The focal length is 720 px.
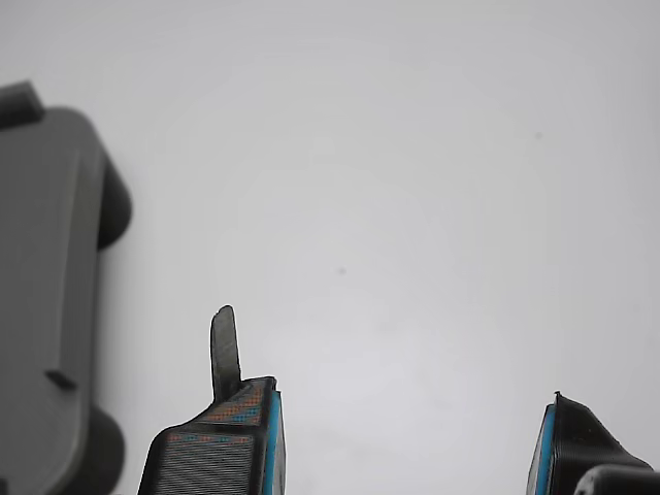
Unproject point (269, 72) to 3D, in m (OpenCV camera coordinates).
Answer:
(-0.038, -0.101, 0.364)

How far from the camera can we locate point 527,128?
342mm

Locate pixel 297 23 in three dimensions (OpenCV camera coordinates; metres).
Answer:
(-0.025, -0.136, 0.380)

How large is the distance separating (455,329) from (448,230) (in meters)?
0.05

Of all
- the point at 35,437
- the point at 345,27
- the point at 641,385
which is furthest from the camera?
the point at 345,27

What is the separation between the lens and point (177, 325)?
30.5 centimetres

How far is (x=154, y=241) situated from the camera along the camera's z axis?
0.32m

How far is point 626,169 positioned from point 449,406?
0.501 ft

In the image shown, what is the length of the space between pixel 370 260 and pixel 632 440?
0.468 ft

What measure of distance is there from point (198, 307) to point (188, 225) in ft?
0.14

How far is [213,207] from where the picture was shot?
0.33m

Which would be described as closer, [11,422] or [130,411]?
[11,422]

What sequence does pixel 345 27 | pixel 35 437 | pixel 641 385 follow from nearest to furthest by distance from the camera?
pixel 35 437
pixel 641 385
pixel 345 27

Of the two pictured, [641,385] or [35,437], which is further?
[641,385]

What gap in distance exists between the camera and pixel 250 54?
1.218ft

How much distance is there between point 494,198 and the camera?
325mm

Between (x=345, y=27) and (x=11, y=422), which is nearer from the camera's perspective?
(x=11, y=422)

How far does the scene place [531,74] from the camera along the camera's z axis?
357 mm

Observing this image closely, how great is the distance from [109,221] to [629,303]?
0.24 m

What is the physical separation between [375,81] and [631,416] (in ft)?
0.69

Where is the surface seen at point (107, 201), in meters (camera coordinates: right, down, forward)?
(-0.106, -0.028, 0.305)

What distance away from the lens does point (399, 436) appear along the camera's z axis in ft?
0.92

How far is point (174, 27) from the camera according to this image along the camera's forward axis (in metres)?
0.39
